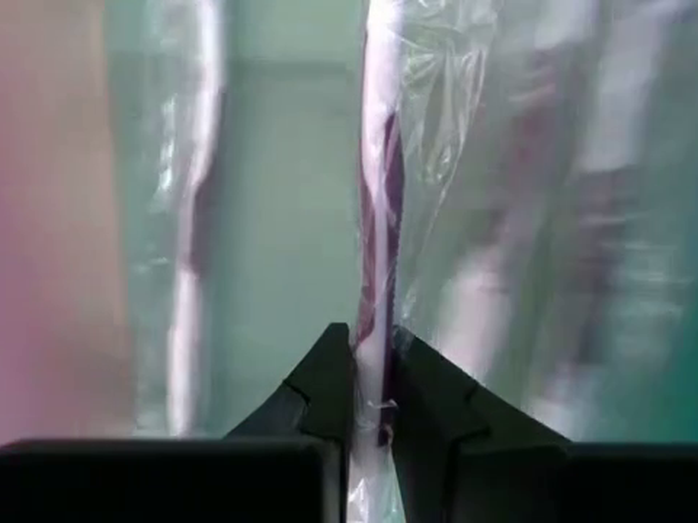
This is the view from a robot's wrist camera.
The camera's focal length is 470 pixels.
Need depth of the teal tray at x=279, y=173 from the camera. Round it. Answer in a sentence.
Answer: I'd estimate 5 inches.
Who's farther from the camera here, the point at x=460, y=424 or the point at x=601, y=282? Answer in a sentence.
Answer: The point at x=601, y=282 is farther.
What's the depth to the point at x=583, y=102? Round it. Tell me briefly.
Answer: Roughly 5 inches from the viewpoint.
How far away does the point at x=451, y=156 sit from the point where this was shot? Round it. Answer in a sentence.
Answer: I'd estimate 5 inches.
